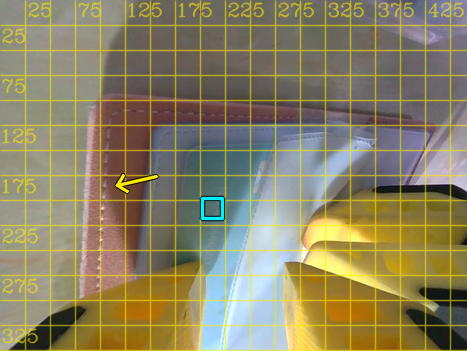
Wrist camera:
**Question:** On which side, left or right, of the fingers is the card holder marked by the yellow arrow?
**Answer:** left

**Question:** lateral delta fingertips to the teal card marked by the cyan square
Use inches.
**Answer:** left by 0.4 in

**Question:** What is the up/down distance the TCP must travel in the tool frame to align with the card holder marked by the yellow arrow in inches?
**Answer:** up by 1.3 in

